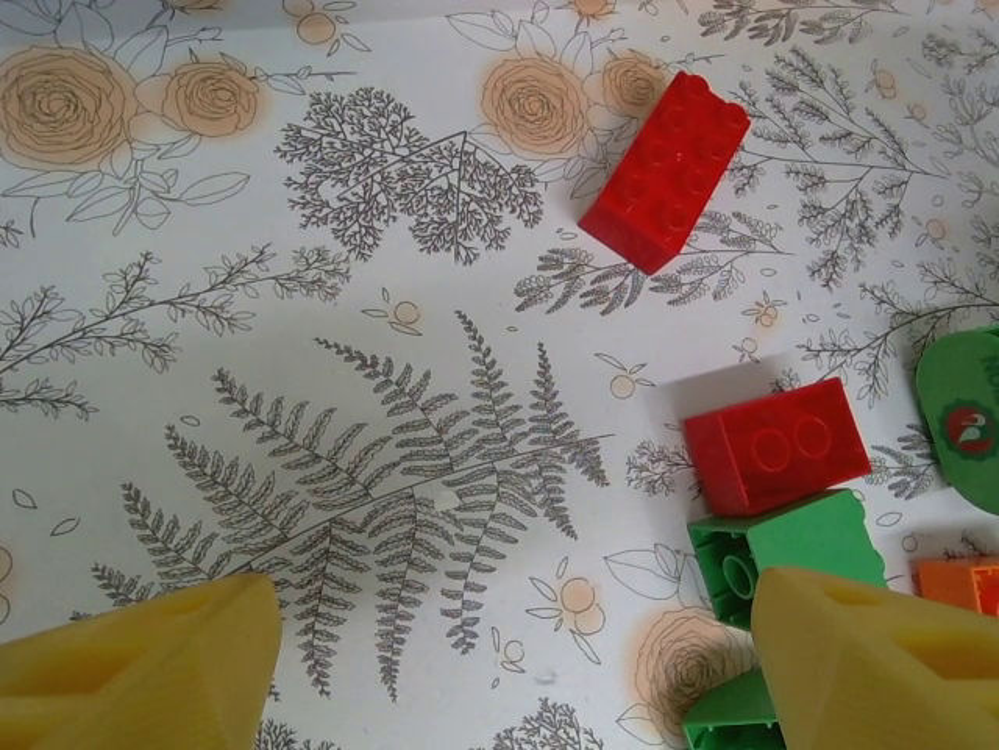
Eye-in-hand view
Distance from the claw tips to the orange lego near x=965, y=585 is estimated at 17.9cm.
I need to move sideways to line up with the green lego near x=817, y=535, and the move is 8.6cm right.
For the fingertips to be even with the green lego near x=817, y=535, the arm must advance 6.5cm.
